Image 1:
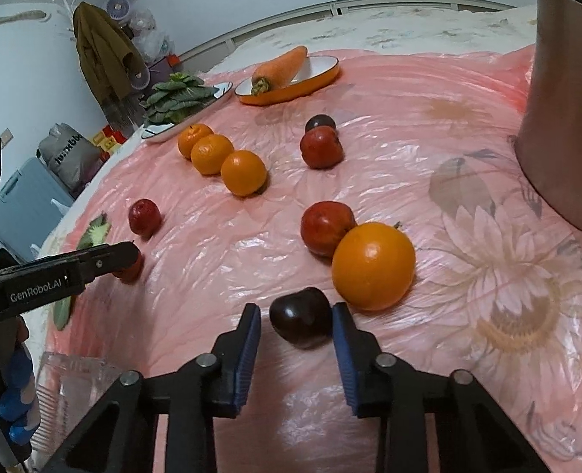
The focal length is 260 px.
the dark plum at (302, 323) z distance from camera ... 0.108m
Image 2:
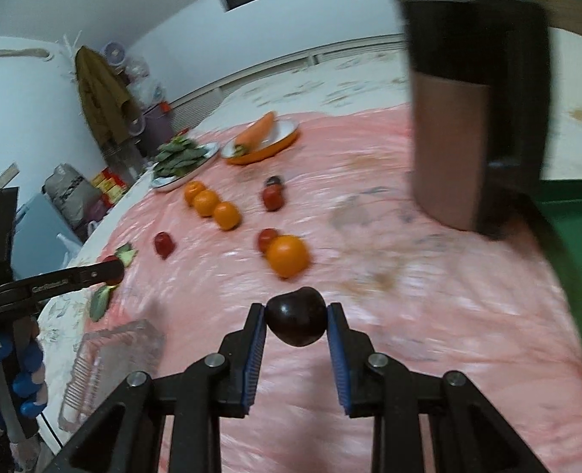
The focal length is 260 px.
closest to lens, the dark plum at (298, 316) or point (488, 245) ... the dark plum at (298, 316)
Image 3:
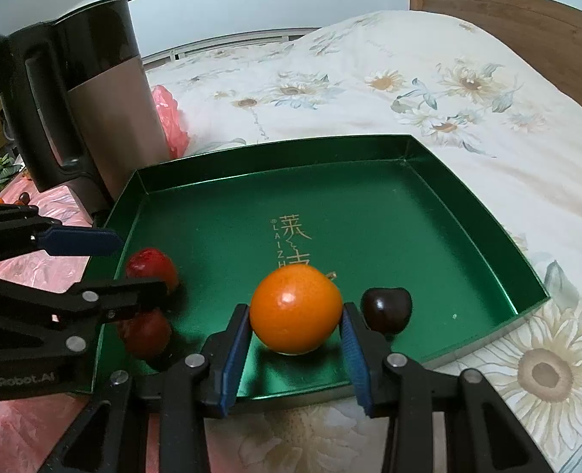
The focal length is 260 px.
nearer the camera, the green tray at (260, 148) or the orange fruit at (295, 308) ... the orange fruit
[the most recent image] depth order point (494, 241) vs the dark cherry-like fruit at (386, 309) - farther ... point (494, 241)
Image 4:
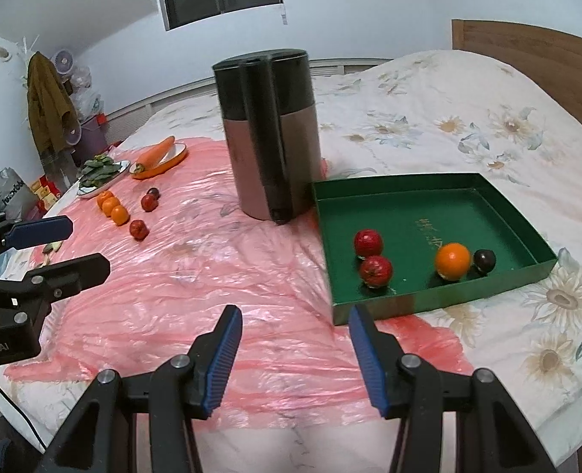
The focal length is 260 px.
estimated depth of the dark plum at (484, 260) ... 0.234m
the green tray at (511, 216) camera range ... 0.287m
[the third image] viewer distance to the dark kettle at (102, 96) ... 0.167m
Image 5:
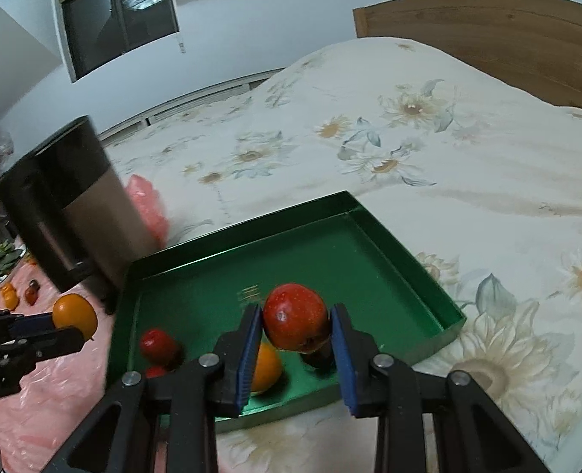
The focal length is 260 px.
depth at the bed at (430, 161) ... 0.379m
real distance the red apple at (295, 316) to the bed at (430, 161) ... 0.394m
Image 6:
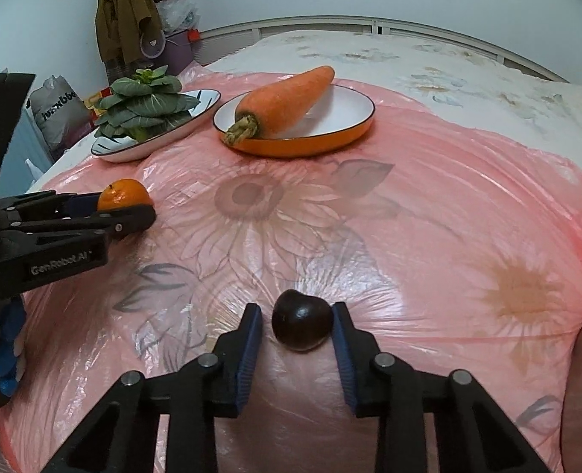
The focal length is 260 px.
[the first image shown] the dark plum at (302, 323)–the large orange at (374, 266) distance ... 0.039m
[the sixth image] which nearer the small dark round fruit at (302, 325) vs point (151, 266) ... the small dark round fruit at (302, 325)
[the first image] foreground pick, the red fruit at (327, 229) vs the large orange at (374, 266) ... the large orange
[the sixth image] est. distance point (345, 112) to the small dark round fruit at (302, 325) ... 0.221m
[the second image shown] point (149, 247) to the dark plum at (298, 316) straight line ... 0.345m
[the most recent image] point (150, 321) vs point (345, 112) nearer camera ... point (150, 321)
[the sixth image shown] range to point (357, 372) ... 0.072m
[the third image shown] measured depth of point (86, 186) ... 0.201m
